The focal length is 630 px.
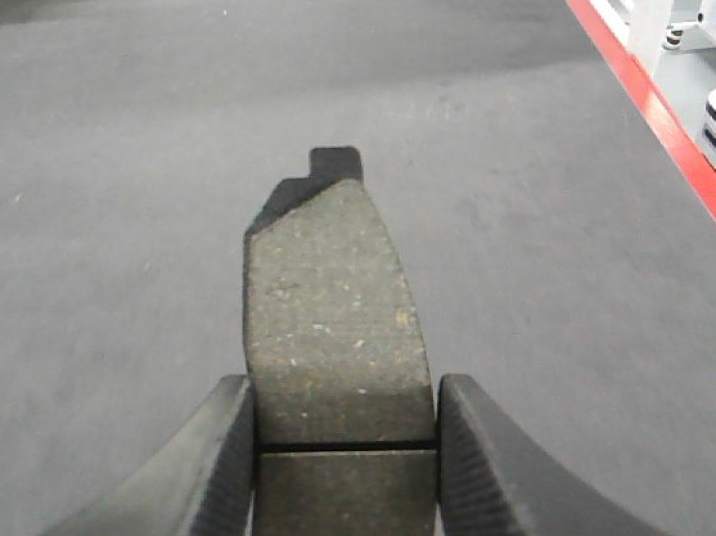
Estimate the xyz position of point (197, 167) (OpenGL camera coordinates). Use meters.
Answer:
(-0.156, 0.097, -0.614)

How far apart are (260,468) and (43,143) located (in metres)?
0.653

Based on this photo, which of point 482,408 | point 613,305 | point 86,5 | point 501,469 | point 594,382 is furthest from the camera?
point 86,5

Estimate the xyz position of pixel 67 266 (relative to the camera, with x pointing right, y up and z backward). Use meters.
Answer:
(-0.240, 0.001, -0.523)

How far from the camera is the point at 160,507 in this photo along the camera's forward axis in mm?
77

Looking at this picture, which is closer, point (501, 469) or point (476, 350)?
point (501, 469)

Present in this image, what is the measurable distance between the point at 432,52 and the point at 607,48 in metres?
0.197

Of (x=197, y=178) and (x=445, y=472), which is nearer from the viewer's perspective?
(x=445, y=472)

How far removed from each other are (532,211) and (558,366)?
15.9 cm

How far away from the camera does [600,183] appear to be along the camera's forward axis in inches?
21.83

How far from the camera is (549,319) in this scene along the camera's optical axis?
450mm

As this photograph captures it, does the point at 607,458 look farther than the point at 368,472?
Yes

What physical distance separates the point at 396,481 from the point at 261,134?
0.573m

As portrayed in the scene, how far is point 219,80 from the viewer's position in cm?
74.0

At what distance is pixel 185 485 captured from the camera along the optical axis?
83 millimetres

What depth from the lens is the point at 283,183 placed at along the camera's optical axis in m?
0.146

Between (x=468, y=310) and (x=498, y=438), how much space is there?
1.213 feet

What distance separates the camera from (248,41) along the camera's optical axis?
2.657ft

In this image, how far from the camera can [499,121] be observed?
2.087 ft

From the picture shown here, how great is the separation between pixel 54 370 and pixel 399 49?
1.750 feet

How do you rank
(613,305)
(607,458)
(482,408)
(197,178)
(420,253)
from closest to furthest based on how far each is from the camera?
(482,408) < (607,458) < (613,305) < (420,253) < (197,178)

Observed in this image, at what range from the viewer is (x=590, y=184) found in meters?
0.554

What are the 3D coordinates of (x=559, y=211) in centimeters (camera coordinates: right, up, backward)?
(16.7, 4.7, -53.1)
